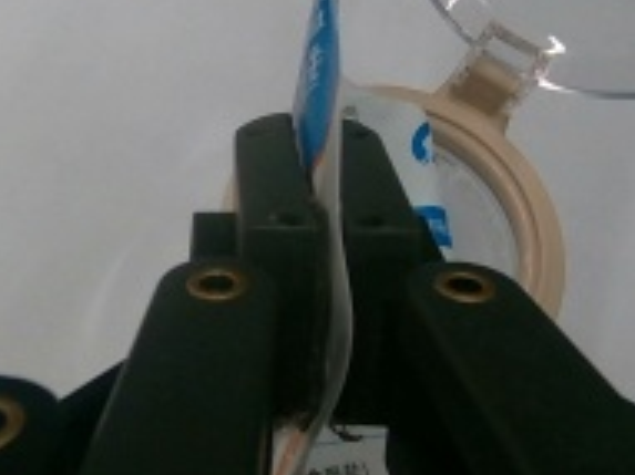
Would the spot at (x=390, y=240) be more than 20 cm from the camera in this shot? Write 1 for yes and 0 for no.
0
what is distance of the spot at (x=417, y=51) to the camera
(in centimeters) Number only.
29.7
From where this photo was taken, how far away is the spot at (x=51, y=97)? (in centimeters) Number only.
26.4
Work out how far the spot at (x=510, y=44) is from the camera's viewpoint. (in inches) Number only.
6.5
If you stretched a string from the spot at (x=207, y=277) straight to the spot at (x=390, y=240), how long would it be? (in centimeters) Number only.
2.3
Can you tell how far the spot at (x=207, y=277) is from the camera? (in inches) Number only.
3.1
